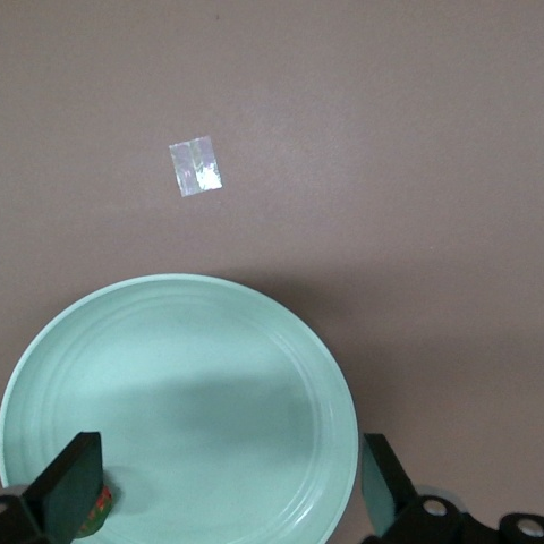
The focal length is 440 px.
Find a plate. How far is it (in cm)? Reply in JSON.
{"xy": [178, 385], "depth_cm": 25.8}
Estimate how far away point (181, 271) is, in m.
0.257
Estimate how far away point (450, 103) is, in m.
0.249
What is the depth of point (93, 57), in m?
0.244
